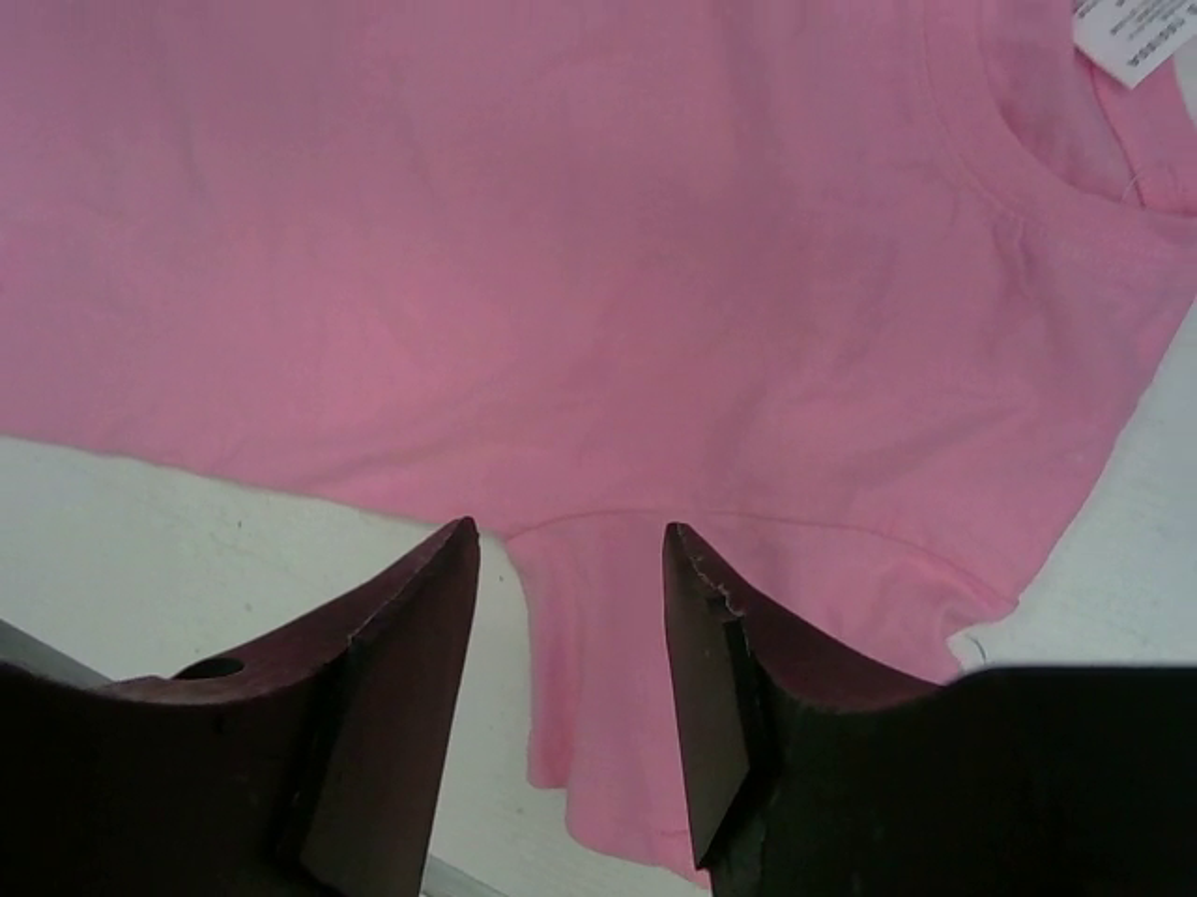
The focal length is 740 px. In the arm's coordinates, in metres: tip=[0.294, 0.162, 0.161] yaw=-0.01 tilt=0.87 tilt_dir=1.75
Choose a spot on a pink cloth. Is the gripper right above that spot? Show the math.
Pink cloth: pixel (820, 281)
Spot straight below the gripper: (664, 489)
Gap right in the picture ≈ 0.057 m
Gap up in the picture ≈ 0.079 m
Picture right, in the arm's axes = (cos(yaw), sin(yaw)) = (cos(-0.01), sin(-0.01)) = (1.000, -0.010)
Picture up, in the arm's axes = (-sin(yaw), cos(yaw)) = (0.010, 1.000)
Move = gap right × picture right + gap up × picture up = 0.057 × (1.000, -0.010) + 0.079 × (0.010, 1.000) = (0.058, 0.078) m
New position = tip + move = (0.294, 0.162) + (0.058, 0.078) = (0.352, 0.240) m
Distance to move = √(0.058² + 0.078²) = 0.097 m
Lined up (within 0.02 m)? 0.097 ≥ 0.02, so no
